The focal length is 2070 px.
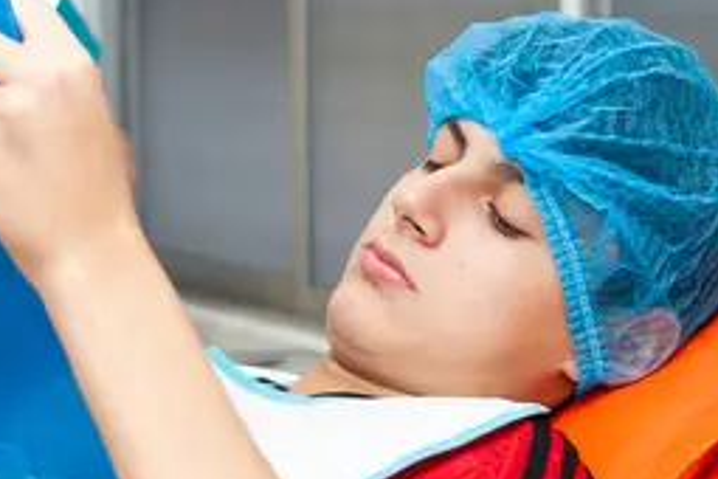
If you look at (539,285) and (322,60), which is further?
(322,60)

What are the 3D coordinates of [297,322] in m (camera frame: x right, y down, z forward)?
(-0.09, 0.12, 3.11)

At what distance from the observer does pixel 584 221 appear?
1.38m

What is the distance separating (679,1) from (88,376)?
166 cm

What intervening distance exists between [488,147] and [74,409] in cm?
39

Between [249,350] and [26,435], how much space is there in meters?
1.68

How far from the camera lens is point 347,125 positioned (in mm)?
3065

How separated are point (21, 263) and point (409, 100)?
200 cm

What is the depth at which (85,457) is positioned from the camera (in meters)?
1.19

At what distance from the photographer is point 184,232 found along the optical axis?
3510mm

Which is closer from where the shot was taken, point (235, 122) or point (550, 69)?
point (550, 69)

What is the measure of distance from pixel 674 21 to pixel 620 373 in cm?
114

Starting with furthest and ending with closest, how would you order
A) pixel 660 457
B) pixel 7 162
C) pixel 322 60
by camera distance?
pixel 322 60, pixel 660 457, pixel 7 162

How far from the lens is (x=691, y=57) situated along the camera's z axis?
1.44m

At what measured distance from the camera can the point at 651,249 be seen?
4.56ft

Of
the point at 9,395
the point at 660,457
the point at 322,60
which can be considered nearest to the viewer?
the point at 9,395

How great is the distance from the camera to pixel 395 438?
1.29 m

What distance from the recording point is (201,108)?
135 inches

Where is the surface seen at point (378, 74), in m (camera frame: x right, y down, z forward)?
(0.03, -0.24, 3.01)

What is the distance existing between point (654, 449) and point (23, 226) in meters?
0.56

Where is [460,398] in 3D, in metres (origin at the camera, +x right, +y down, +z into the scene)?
(0.07, 0.10, 1.36)

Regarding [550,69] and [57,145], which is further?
[550,69]

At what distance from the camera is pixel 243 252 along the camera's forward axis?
3350mm
